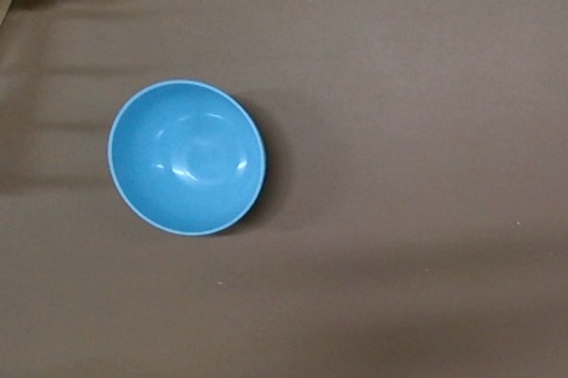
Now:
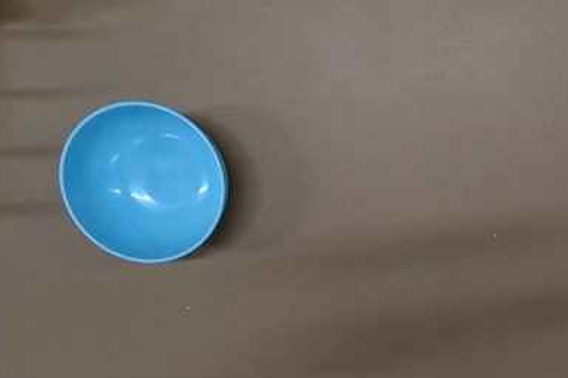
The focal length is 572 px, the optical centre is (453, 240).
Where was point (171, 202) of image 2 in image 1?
[210, 178]
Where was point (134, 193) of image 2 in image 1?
[175, 168]
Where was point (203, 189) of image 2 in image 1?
[242, 167]
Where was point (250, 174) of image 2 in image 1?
[286, 155]
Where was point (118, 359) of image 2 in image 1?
[150, 330]
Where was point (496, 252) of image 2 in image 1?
[519, 239]
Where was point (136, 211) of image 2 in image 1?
[176, 185]
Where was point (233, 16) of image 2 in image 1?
[277, 4]
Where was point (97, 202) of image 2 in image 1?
[141, 176]
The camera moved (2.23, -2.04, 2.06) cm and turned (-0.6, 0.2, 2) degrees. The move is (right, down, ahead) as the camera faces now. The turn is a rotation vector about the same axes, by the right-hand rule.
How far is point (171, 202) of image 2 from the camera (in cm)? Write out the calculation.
Match in image 1: (210, 178)
Lens distortion: small
With the camera's turn undone = (210, 178) rotated by (0.6, -0.2, -2) degrees = (205, 180)
Disparity in x = 205 - 171 = 34 px
Pixels from centre = 205 - 453 = -248 px
Depth = (focal length * move right - pixels from centre * move ahead) / disparity = (572 * 2.23 - (-248) * 2.06) / 34 = (1275.56 - (-510.88)) / 34 = 1786.44 / 34 = 52.5 cm
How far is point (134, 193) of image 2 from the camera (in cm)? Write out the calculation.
Match in image 1: (175, 168)
Lens distortion: small
With the camera's turn undone = (175, 168) rotated by (0.6, -0.2, -2) degrees = (170, 172)
Disparity in x = 170 - 134 = 36 px
Pixels from centre = 170 - 453 = -283 px
Depth = (focal length * move right - pixels from centre * move ahead) / disparity = (572 * 2.23 - (-283) * 2.06) / 36 = (1275.56 - (-582.98)) / 36 = 1858.54 / 36 = 51.6 cm
